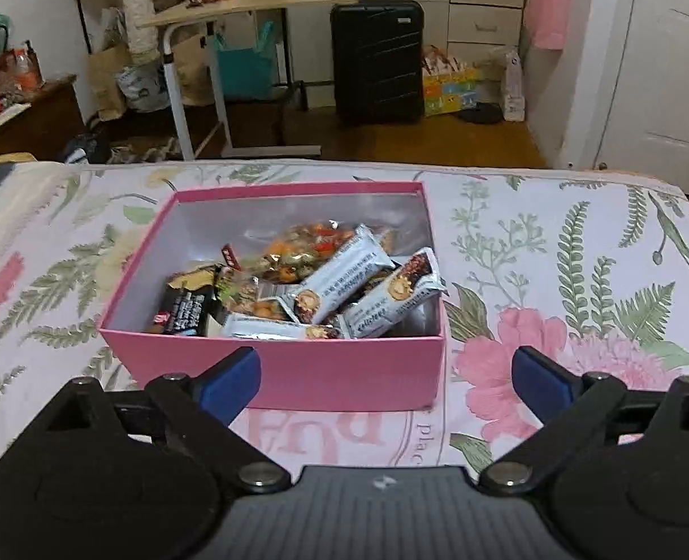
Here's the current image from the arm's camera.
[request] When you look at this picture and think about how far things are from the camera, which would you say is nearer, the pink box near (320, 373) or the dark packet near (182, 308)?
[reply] the pink box
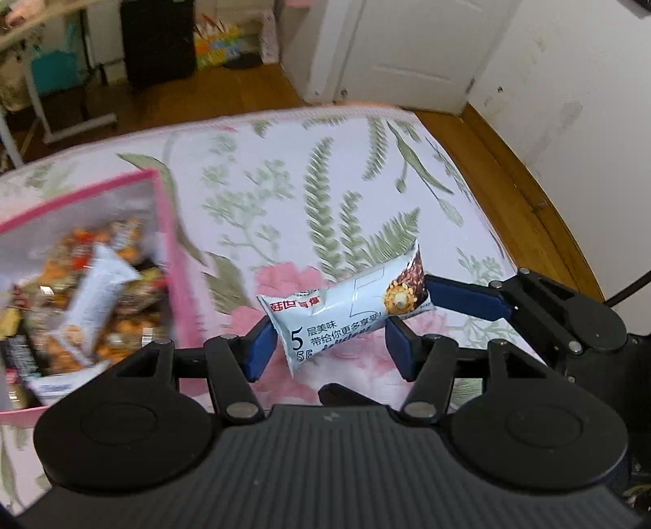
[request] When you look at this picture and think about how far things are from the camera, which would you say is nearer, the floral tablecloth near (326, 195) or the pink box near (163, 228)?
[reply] the pink box
